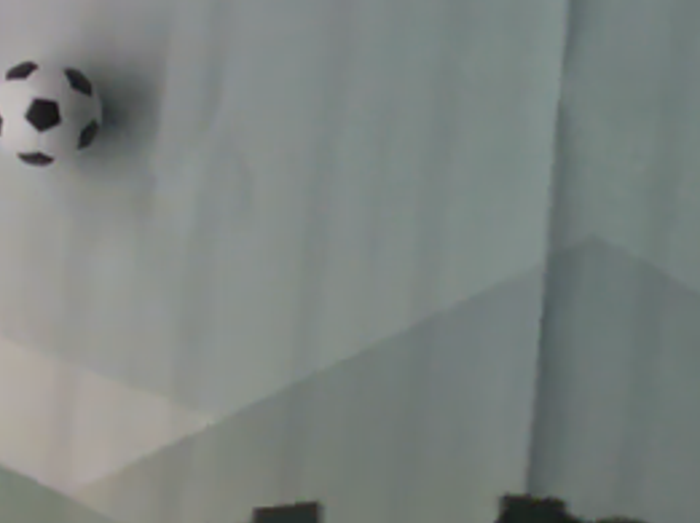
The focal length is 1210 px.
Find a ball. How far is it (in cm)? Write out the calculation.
Position in the image: (44, 103)
Edges: (6, 73), (82, 149)
Size in the image = √((82 − 6)² + (149 − 73)²) = 107 px
Physical size ≈ 3.3 cm
Depth = focal length × physical size / size in the image = 1210 × 3.3 / 107 = 37.3 cm
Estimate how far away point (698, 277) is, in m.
0.431
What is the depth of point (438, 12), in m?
0.421
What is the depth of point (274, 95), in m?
0.420
